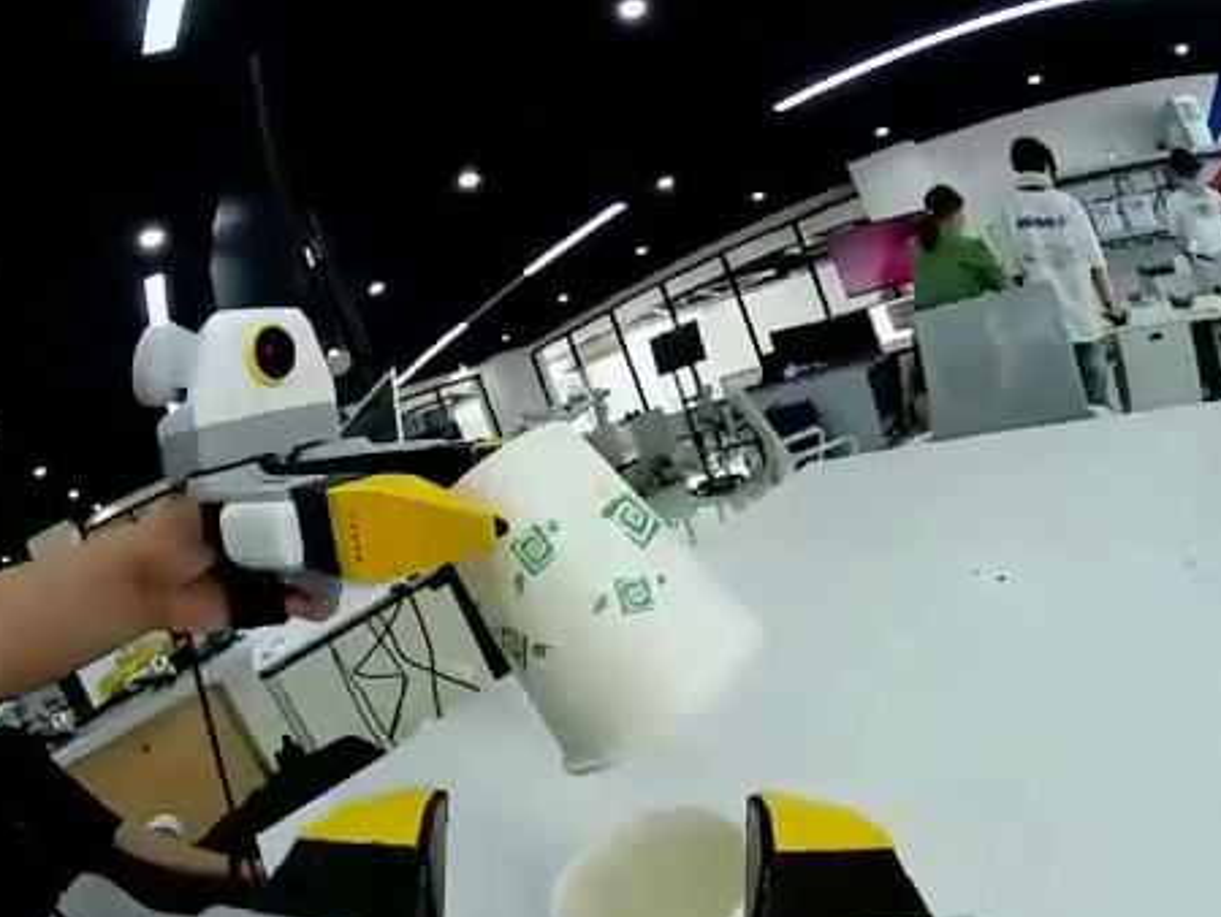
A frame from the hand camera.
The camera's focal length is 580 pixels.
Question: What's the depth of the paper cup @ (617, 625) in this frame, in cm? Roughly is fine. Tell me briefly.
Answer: The paper cup @ (617, 625) appears at a camera distance of 14cm.

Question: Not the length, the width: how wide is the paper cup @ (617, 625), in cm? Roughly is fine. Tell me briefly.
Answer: Width-wise, the paper cup @ (617, 625) comes in at 5cm.

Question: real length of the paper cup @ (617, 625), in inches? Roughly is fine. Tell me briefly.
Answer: The overall length of the paper cup @ (617, 625) works out to 3in.

